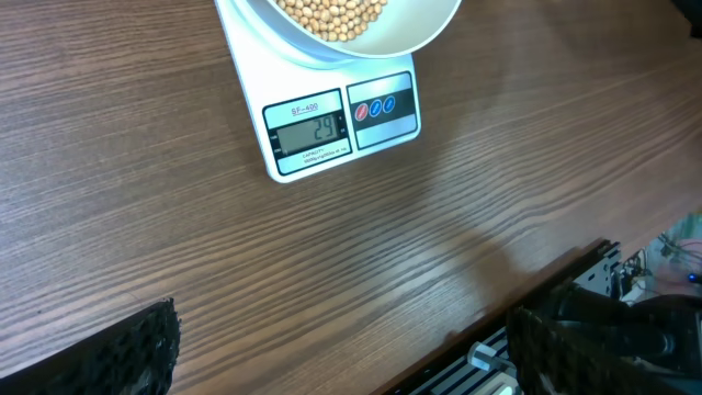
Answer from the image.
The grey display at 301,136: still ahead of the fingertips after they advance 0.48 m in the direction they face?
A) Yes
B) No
B)

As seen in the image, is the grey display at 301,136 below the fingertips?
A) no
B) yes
A)

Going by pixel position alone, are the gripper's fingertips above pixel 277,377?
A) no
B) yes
B)

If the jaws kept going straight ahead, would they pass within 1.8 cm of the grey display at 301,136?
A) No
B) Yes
A)

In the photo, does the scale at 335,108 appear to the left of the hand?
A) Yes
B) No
A)

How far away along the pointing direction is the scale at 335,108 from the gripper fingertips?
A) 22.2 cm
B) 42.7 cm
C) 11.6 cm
A)

